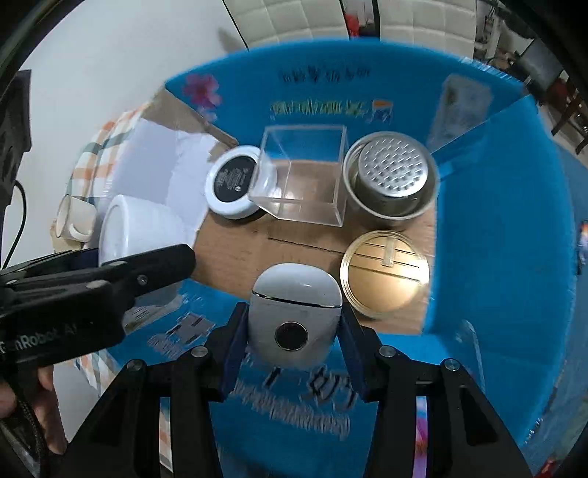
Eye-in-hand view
How far off is pixel (203, 86) from pixel (235, 119), in mm? Number only.

50

For this image, determine the depth of pixel (483, 268). I need it in mm. Number only.

112

Quick check: how far is pixel (203, 332) from pixel (362, 176), in mm? Number only.

163

i need the depth for pixel (235, 119)
I need it in mm. Number only.

198

is pixel (131, 353) closer than 200 millimeters to the camera
Answer yes or no.

Yes

From the camera, how far is pixel (203, 332), in mm? Number only.

161

What depth would a depth sensor at the camera report for pixel (480, 282), in mm? Number only.

112

